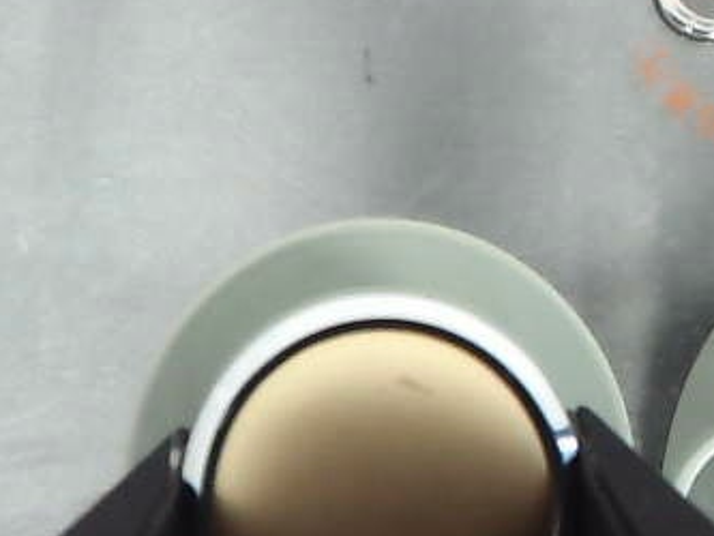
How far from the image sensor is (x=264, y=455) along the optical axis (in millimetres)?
111

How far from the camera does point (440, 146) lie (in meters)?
0.369

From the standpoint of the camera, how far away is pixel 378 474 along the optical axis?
110 mm

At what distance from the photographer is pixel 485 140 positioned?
14.56 inches

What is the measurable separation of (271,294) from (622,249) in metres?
0.263

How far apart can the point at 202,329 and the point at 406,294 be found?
34 millimetres

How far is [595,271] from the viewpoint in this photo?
36.9 cm

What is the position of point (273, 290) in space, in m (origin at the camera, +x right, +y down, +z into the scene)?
(-0.011, 0.003, 0.130)

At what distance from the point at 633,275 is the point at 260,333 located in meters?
0.272

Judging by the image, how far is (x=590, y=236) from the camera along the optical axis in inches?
14.71

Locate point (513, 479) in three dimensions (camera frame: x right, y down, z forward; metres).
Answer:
(0.018, 0.024, 0.110)

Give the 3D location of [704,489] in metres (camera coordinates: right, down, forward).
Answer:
(0.107, 0.068, 0.301)

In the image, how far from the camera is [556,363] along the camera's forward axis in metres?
0.133

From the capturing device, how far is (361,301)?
0.378 feet

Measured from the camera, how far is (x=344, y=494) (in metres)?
0.110
